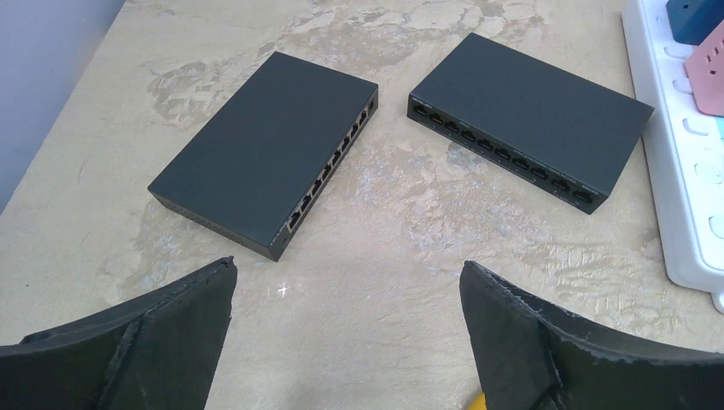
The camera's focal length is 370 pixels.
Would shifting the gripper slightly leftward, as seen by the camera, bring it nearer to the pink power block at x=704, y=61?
no
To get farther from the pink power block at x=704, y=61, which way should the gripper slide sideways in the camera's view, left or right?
left
